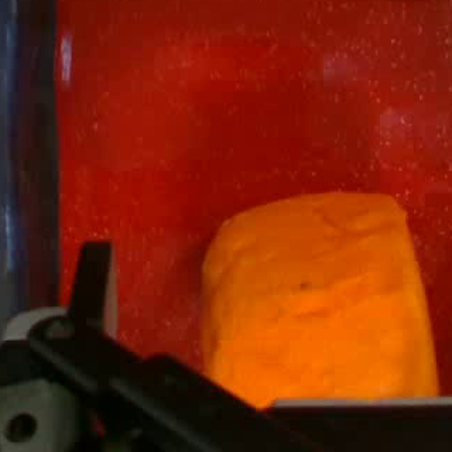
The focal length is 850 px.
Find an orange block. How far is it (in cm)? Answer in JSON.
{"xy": [318, 297], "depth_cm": 17.7}
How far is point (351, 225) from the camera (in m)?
0.188
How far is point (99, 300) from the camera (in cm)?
14.2
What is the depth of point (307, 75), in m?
0.227
